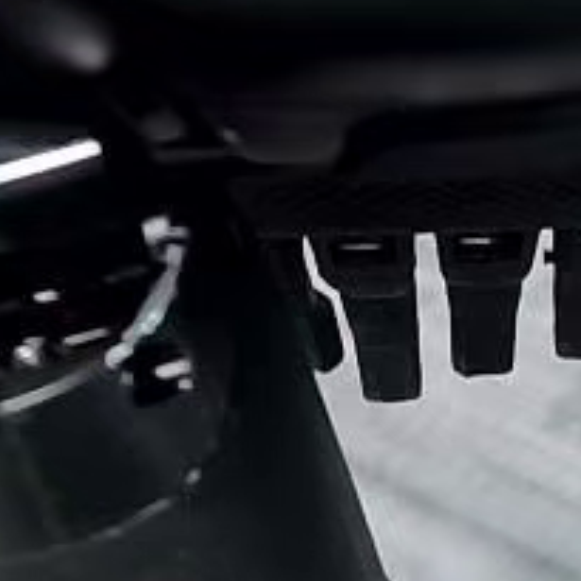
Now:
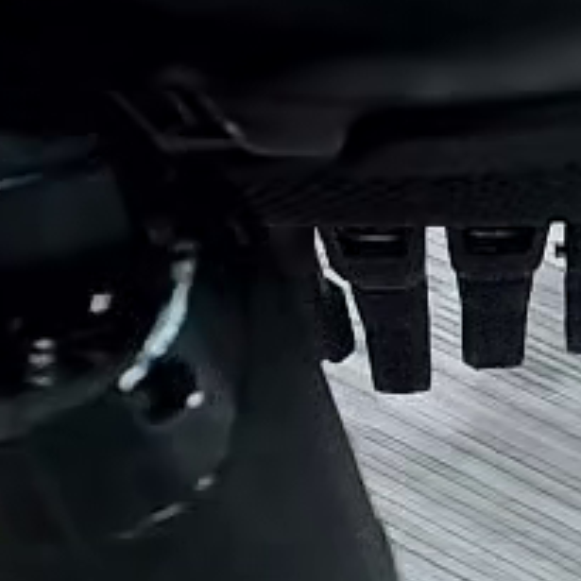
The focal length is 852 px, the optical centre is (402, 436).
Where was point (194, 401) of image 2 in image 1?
on the gripper
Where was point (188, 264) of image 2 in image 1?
on the gripper
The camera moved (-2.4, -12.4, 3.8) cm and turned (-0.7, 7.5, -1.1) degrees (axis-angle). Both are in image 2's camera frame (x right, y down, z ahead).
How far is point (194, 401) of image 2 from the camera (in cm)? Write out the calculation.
Match in image 1: it moves with the camera, so can't triangulate
Estimated depth ≈ 6.3 cm
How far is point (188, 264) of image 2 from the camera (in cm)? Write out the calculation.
Match in image 1: it moves with the camera, so can't triangulate
Estimated depth ≈ 6.2 cm
